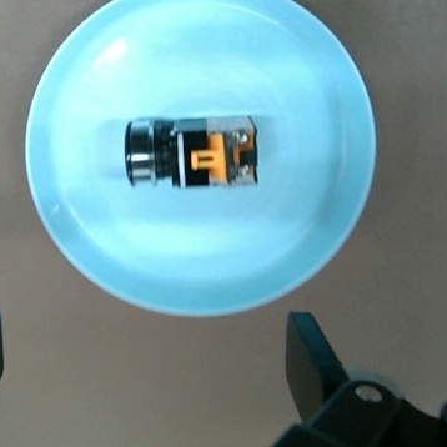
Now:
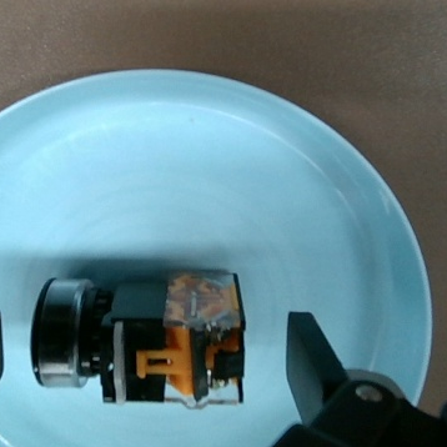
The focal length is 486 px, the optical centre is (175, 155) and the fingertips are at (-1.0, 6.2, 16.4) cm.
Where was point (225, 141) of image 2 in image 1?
[239, 27]
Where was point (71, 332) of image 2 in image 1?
[150, 147]
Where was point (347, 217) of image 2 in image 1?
[319, 74]
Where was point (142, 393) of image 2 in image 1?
[195, 180]
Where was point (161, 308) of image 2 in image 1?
[204, 126]
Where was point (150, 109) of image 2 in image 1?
[189, 7]
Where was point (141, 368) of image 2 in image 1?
[194, 163]
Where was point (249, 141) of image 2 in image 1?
[254, 26]
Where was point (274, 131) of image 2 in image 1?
[270, 18]
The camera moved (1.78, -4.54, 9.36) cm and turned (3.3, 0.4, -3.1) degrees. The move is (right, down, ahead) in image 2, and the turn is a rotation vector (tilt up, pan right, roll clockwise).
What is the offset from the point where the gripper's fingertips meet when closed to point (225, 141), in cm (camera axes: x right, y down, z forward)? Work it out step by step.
In image 1: (239, 27)
Lens distortion: small
Corrected for the turn = (239, 27) rotated by (-3.3, -0.4, 3.1) degrees = (241, 60)
Parallax in y = 60 - 141 = -81 px
Pixels from centre = 60 - 155 = -95 px
Depth = (focal length * move down - pixels from centre * move ahead) / parallax = (486 * (-4.54) - (-95) * 9.36) / (-81) = (-2206.44 - (-889.2)) / (-81) = -1317.24 / (-81) = 16.3 cm
Right of the camera = (x - centre x) * depth / focal length = (225 - 175) * 16.3 / 486 = 1.7 cm
Down from the camera = (y - centre y) * depth / focal length = (141 - 155) * 16.3 / 486 = -0.5 cm
From the fingertips = (right, down, depth) - fingertips = (1.7, -0.5, 16.3) - (-1.0, 6.2, 16.4) = (2.7, -6.7, -0.1) cm
Would closing now pinch that exact spot? no
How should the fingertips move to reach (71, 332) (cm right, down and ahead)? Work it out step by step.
In image 1: (150, 147)
Lens distortion: small
Corrected for the turn = (150, 147) rotated by (-3.3, -0.4, 3.1) degrees = (146, 174)
Parallax in y = 174 - 332 = -158 px
Pixels from centre = 174 - 155 = 19 px
Depth = (focal length * move down - pixels from centre * move ahead) / parallax = (486 * (-4.54) - 19 * 9.36) / (-158) = (-2206.44 - 177.84) / (-158) = -2384.28 / (-158) = 15.1 cm
Right of the camera = (x - centre x) * depth / focal length = (71 - 175) * 15.1 / 486 = -3.2 cm
Down from the camera = (y - centre y) * depth / focal length = (332 - 155) * 15.1 / 486 = 5.5 cm
From the fingertips = (right, down, depth) - fingertips = (-3.2, 5.5, 15.1) - (-1.0, 6.2, 16.4) = (-2.2, -0.7, -1.3) cm
Would closing now pinch that exact spot? maybe
